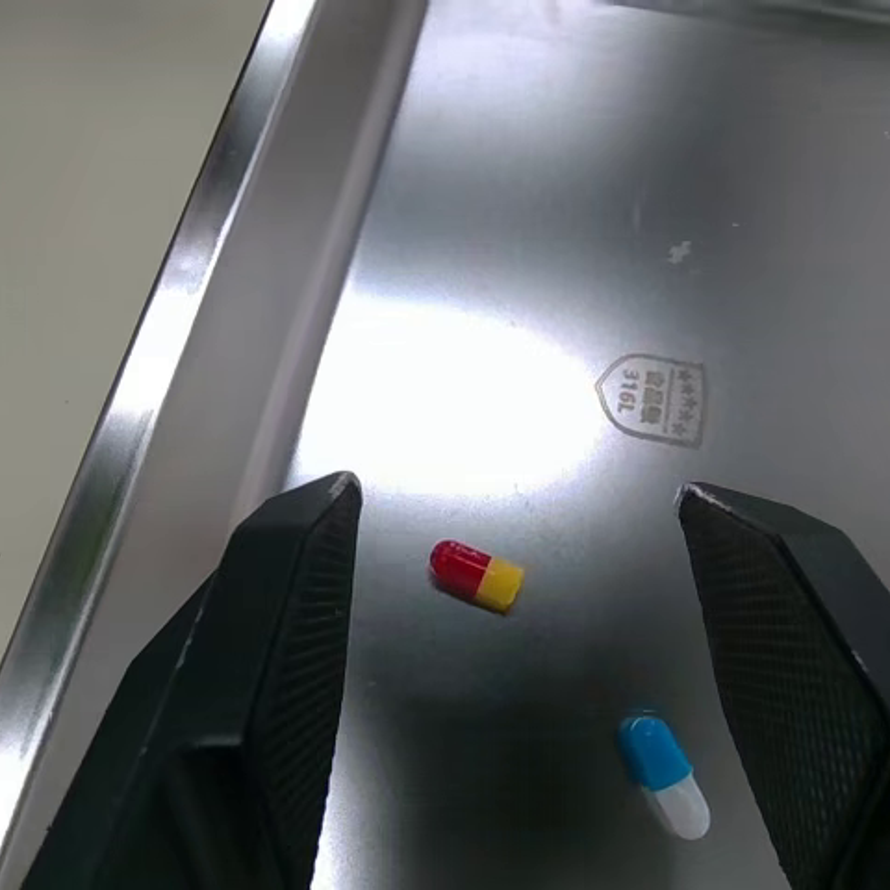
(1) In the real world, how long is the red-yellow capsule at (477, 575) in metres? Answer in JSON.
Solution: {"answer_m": 0.02}
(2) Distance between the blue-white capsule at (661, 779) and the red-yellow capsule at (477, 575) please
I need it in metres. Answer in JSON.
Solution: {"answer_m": 0.05}
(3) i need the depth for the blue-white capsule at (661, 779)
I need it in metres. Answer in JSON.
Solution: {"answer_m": 0.13}
